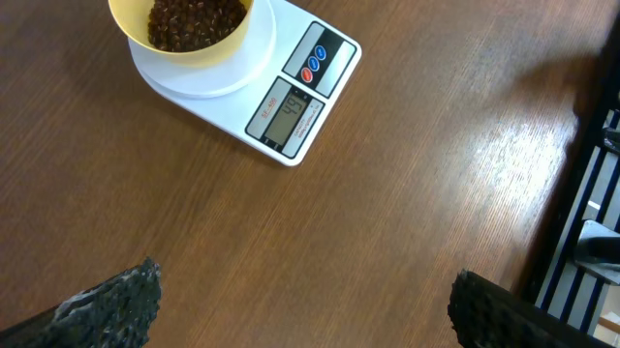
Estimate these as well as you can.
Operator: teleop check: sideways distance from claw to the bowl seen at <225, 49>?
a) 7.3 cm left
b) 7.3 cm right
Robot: a
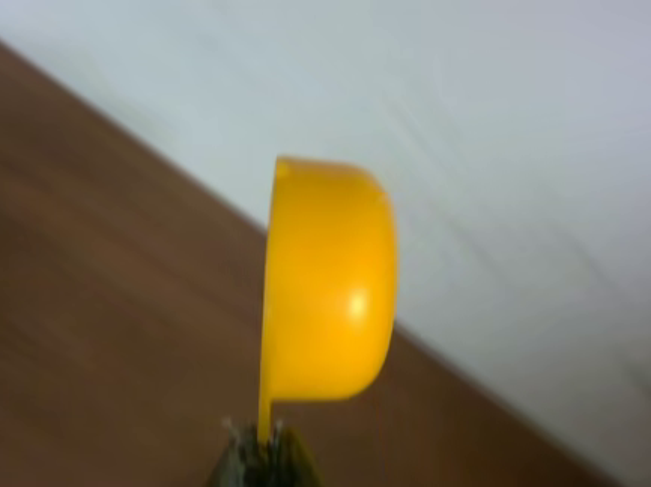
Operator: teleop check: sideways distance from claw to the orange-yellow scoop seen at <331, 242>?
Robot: 1.2 cm right
